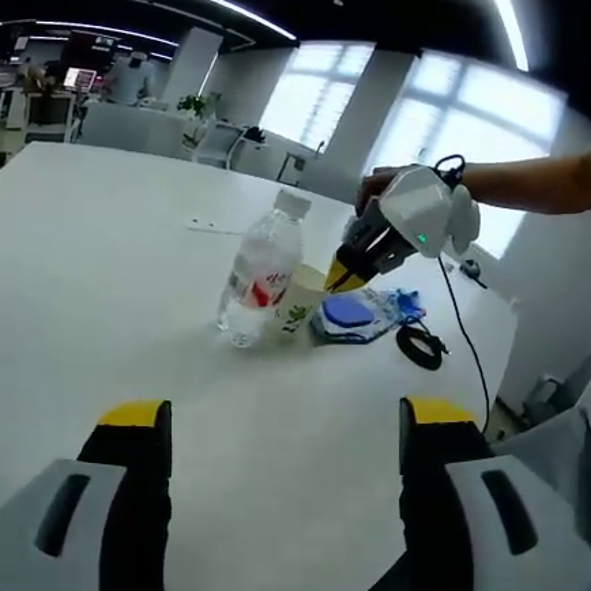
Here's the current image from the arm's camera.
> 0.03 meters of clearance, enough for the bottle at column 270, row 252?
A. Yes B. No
B.
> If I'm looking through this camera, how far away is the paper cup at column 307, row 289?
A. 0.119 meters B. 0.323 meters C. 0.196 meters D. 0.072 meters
B.
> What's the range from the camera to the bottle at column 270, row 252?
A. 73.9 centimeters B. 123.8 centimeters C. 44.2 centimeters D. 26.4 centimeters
D.
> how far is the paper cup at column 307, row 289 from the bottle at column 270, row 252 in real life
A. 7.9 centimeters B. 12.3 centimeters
A.
